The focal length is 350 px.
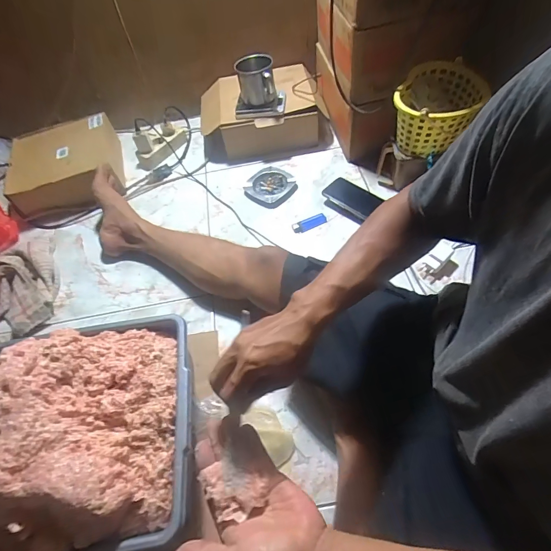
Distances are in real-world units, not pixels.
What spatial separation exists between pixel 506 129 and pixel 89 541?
0.587 m

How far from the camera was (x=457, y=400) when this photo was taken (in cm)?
36.1

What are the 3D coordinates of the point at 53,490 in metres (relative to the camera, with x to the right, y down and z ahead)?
(-0.245, 0.238, 0.391)

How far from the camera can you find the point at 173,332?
580mm

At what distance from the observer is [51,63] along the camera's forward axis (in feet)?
3.819

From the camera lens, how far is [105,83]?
1.202 m

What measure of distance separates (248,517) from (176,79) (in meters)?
1.237

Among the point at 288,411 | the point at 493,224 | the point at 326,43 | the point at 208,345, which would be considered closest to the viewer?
the point at 493,224

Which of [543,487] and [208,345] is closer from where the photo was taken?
[543,487]

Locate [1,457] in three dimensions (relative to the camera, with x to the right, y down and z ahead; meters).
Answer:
(-0.311, 0.207, 0.401)

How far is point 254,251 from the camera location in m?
0.654

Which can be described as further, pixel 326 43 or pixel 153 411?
pixel 326 43

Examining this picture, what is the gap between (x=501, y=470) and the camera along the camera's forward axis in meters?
0.344

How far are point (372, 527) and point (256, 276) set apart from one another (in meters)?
0.395

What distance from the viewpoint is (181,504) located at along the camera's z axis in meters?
0.428

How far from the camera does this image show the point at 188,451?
18.09 inches

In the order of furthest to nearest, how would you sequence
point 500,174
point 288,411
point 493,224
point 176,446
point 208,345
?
point 208,345 → point 288,411 → point 176,446 → point 493,224 → point 500,174

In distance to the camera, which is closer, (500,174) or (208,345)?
(500,174)

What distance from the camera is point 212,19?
3.072 feet

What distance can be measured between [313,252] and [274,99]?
431 mm

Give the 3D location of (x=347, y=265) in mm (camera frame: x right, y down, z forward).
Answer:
(87, -12, 424)

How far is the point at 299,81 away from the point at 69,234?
0.746 metres

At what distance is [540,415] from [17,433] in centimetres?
52.9
